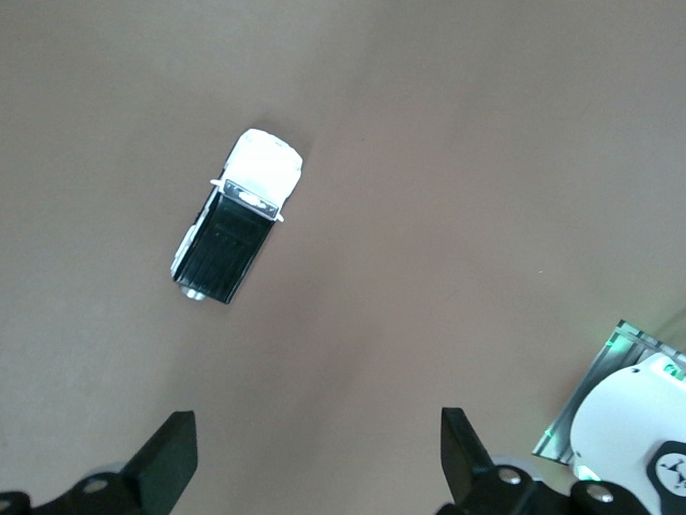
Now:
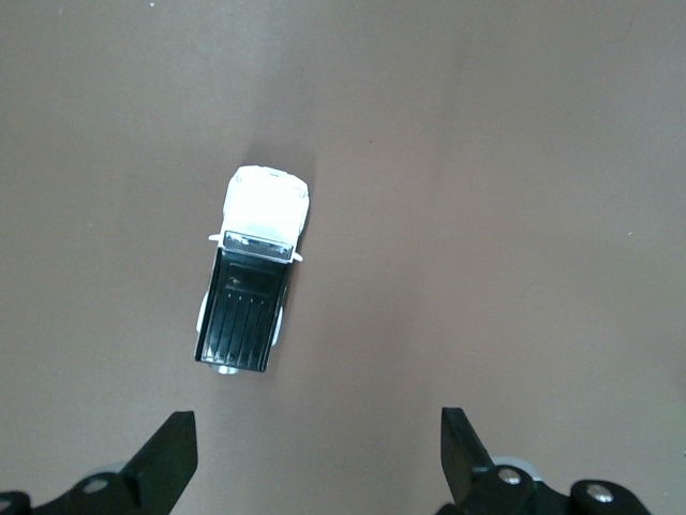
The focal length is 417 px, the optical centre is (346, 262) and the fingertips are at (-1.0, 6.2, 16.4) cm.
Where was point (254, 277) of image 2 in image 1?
[242, 224]
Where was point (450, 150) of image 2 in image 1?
[424, 165]
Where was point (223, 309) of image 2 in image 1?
[208, 244]
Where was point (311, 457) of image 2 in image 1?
[240, 388]
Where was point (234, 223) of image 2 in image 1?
[235, 175]
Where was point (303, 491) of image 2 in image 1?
[225, 416]
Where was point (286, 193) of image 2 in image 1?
[285, 163]
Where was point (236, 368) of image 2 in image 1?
[204, 295]
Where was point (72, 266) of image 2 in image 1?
[74, 169]
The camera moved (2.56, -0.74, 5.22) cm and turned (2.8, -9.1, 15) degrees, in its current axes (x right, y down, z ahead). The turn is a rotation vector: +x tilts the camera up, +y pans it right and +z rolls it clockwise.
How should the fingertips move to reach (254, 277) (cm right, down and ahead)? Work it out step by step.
In image 1: (242, 224)
Lens distortion: small
Without the rotation = (242, 224) rotated by (-2.8, 9.1, -15) degrees = (306, 264)
Disparity in x = 306 - 254 = 52 px
Pixels from centre = 306 - 346 = -40 px
Depth = (focal length * move right - pixels from centre * move ahead) / disparity = (417 * 2.56 - (-40) * 5.22) / 52 = (1067.52 - (-208.8)) / 52 = 1276.32 / 52 = 24.5 cm
Right of the camera = (x - centre x) * depth / focal length = (254 - 346) * 24.5 / 417 = -5.4 cm
Down from the camera = (y - centre y) * depth / focal length = (277 - 262) * 24.5 / 417 = 0.9 cm
From the fingertips = (right, down, depth) - fingertips = (-5.4, 0.9, 24.5) - (-1.0, 6.2, 16.4) = (-4.4, -5.3, 8.1) cm
Is that point where the fingertips would close? no
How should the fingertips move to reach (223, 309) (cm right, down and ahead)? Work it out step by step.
In image 1: (208, 244)
Lens distortion: small
Without the rotation = (208, 244) rotated by (-2.8, 9.1, -15) degrees = (280, 291)
Disparity in x = 280 - 223 = 57 px
Pixels from centre = 280 - 346 = -66 px
Depth = (focal length * move right - pixels from centre * move ahead) / disparity = (417 * 2.56 - (-66) * 5.22) / 57 = (1067.52 - (-344.52)) / 57 = 1412.04 / 57 = 24.8 cm
Right of the camera = (x - centre x) * depth / focal length = (223 - 346) * 24.8 / 417 = -7.3 cm
Down from the camera = (y - centre y) * depth / focal length = (309 - 262) * 24.8 / 417 = 2.8 cm
From the fingertips = (right, down, depth) - fingertips = (-7.3, 2.8, 24.8) - (-1.0, 6.2, 16.4) = (-6.3, -3.4, 8.4) cm
Is that point where the fingertips would close? no
